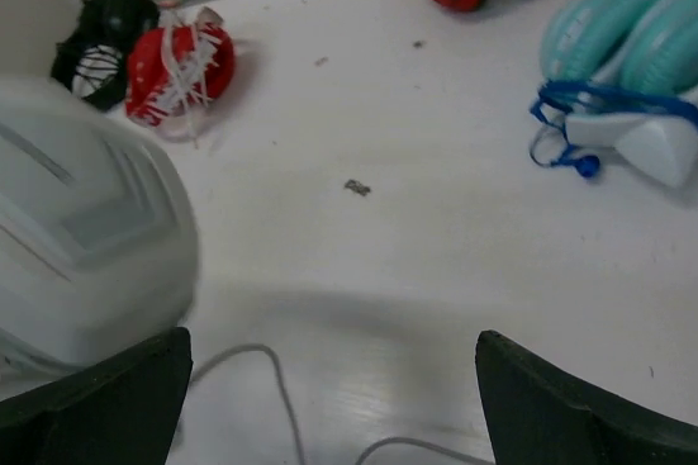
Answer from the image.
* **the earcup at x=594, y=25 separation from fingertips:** 31 centimeters
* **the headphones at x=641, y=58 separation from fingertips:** 30 centimeters
